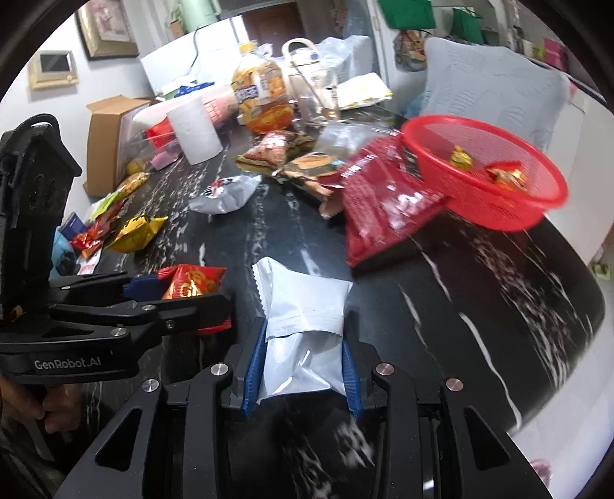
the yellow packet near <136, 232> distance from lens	22.8 centimeters.
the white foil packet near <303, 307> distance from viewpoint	9.7 centimeters.
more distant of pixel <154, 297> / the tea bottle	The tea bottle.
